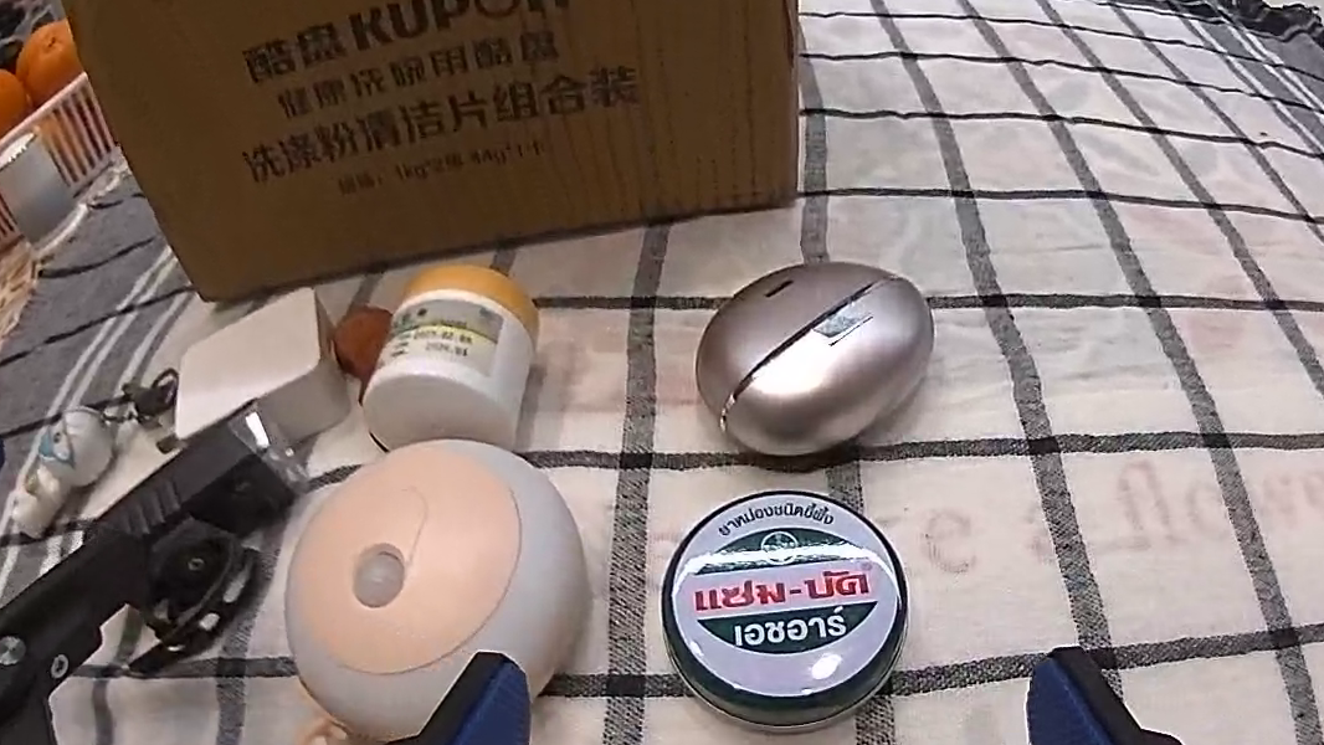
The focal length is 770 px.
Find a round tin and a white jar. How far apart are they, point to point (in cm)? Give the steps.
Round tin: pixel (780, 595), depth ≈ 14.5 cm
White jar: pixel (450, 376), depth ≈ 16.0 cm
Gap in the image plane ≈ 8.6 cm
Depth gap = 16.0 − 14.5 = 1.5 cm
Straight-line distance = √(gap in the image plane² + depth gap²) = √(8.6² + 1.5²) = 8.7 cm
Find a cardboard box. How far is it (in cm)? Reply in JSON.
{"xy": [512, 6], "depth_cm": 17.2}
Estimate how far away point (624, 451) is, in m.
0.190
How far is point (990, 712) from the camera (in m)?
0.147
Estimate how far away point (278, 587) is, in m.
0.166
